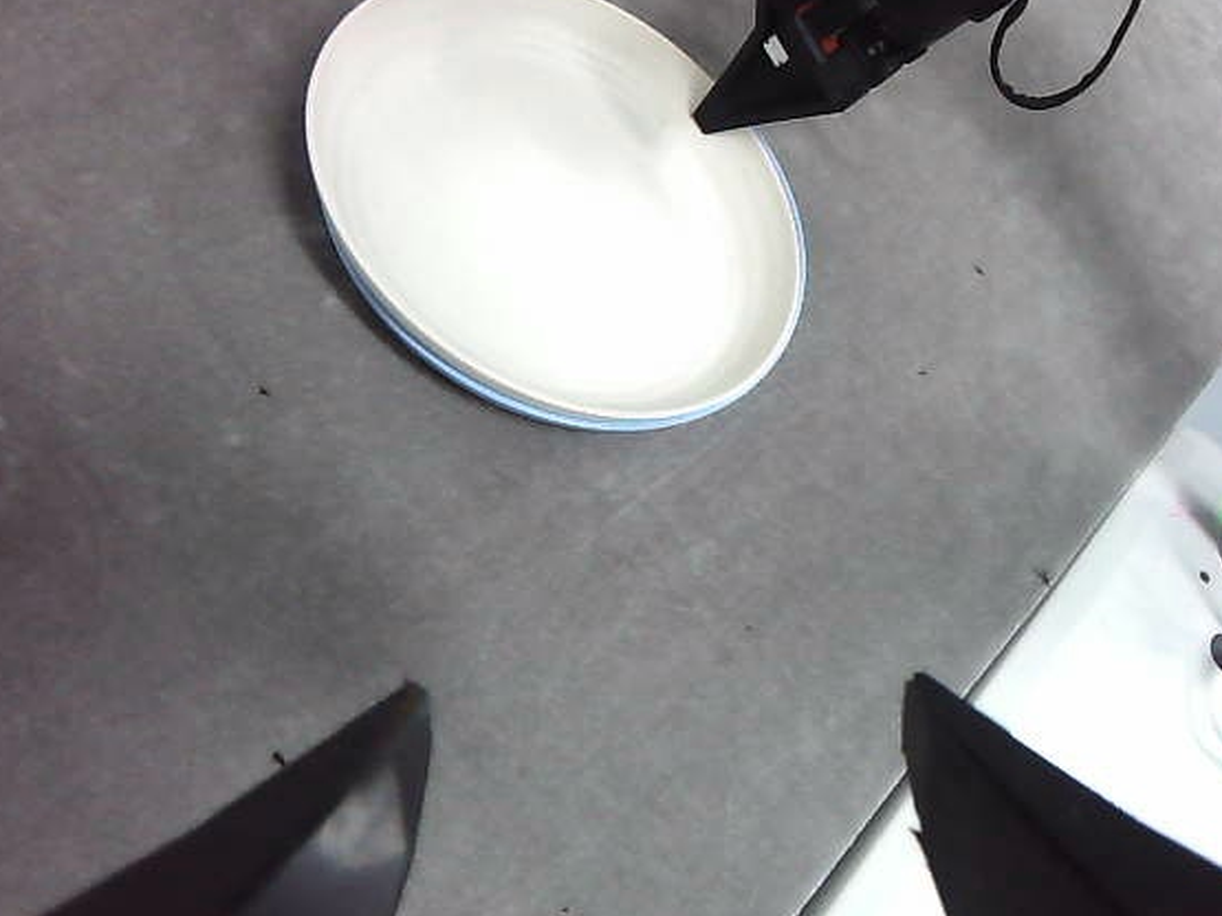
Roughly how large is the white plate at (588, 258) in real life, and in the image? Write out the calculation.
Physical size ≈ 20.6 cm
Edges: (357, 9), (741, 393)
Size in the image = √((741 − 357)² + (393 − 9)²) = 543 px
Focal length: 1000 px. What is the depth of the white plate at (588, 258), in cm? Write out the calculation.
Distance = focal length × physical size ÷ size in the image = 1000 × 20.6 ÷ 543 = 37.9 cm
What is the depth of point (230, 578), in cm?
31.5
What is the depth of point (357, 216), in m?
0.363
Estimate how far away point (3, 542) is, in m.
0.294
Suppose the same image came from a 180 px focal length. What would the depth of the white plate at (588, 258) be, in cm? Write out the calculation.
Distance = focal length × physical size ÷ size in the image = 180 × 20.6 ÷ 543 = 6.8 cm
